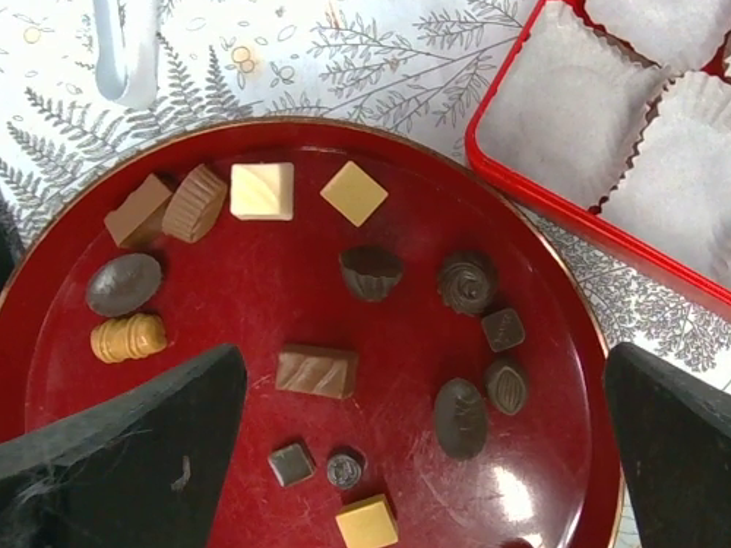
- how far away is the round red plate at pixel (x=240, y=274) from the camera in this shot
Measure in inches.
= 12.3
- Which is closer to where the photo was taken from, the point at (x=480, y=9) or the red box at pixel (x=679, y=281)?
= red box at pixel (x=679, y=281)
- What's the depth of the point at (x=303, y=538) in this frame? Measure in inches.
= 12.3
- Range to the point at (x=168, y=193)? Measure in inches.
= 11.7
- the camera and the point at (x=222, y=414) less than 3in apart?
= No.
